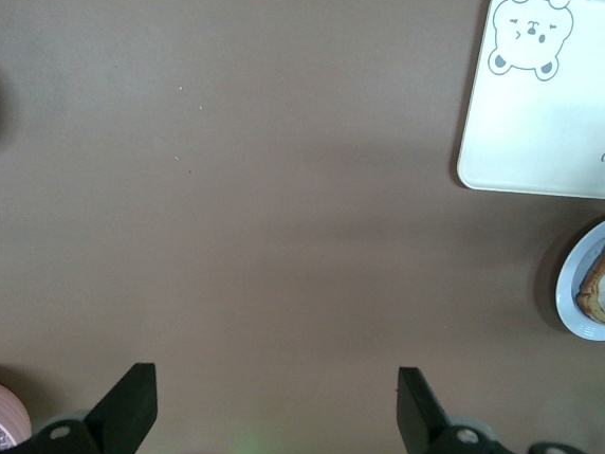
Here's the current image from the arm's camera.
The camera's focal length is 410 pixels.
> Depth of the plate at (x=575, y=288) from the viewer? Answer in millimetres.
Close to 644 mm.
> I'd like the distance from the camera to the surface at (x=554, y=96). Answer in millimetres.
Somewhere near 568 mm.
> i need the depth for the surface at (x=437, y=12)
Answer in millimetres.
Roughly 517 mm from the viewpoint.
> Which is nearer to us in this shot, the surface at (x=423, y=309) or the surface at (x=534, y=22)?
I'd say the surface at (x=534, y=22).
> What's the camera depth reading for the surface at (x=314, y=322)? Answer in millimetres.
I'd estimate 616 mm.
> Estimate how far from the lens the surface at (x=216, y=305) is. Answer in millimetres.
The surface at (x=216, y=305) sits about 585 mm away.
